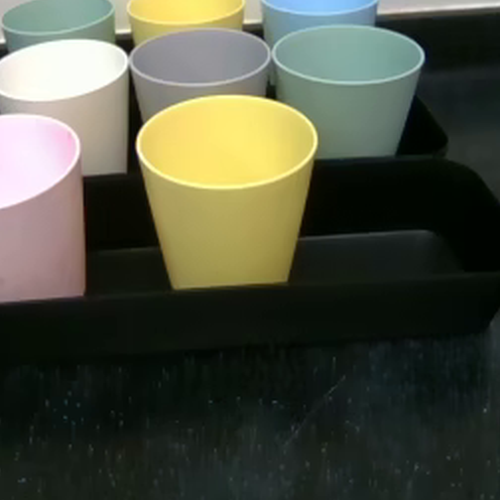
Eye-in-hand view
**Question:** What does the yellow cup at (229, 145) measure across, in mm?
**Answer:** 68 millimetres

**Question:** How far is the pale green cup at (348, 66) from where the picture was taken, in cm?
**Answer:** 40.0 centimetres

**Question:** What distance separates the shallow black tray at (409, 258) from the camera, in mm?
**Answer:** 337 millimetres

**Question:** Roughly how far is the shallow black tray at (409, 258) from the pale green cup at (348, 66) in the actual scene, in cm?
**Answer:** 13.0 centimetres

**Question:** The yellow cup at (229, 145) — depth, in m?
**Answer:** 0.317 metres

